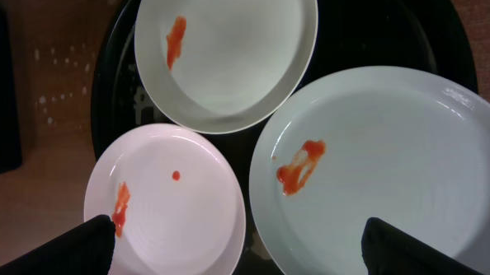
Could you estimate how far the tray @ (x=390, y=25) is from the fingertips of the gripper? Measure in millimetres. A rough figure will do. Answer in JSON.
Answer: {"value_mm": 205}
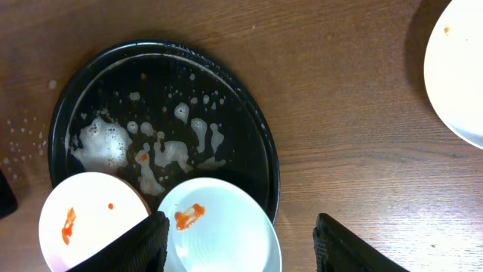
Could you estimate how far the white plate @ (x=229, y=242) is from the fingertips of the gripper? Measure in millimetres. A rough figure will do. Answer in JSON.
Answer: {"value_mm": 260}
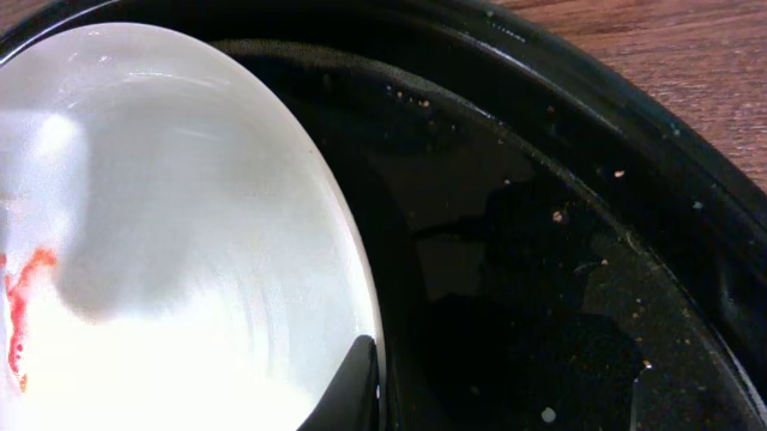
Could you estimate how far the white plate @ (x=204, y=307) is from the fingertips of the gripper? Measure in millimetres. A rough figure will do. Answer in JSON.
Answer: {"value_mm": 63}
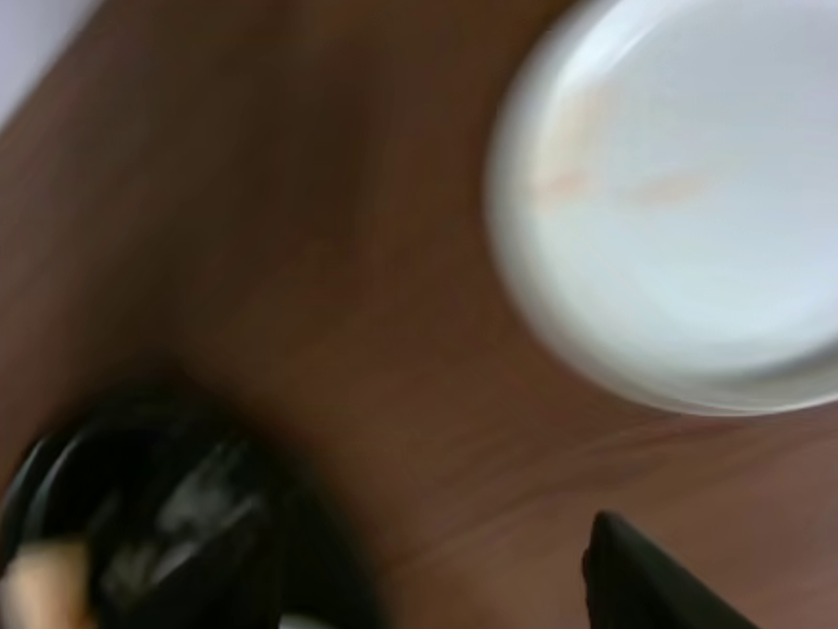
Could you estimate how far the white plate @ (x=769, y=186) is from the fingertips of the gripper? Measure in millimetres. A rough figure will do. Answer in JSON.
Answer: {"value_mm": 228}
